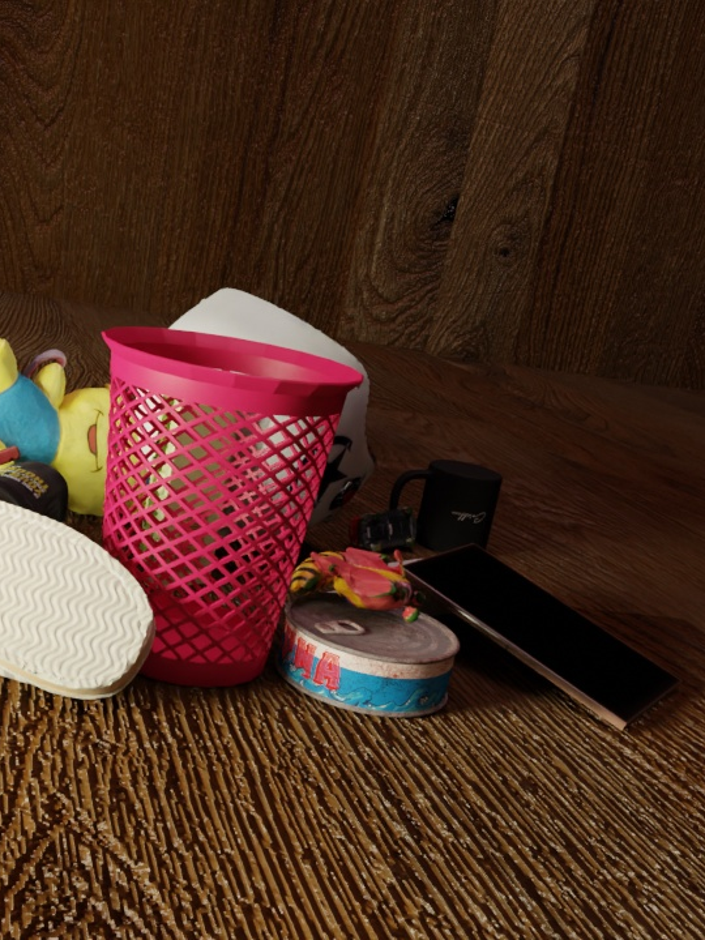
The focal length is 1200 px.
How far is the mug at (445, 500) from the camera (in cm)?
129.5
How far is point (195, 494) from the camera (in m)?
0.994
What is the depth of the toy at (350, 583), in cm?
91.2
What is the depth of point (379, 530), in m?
1.228
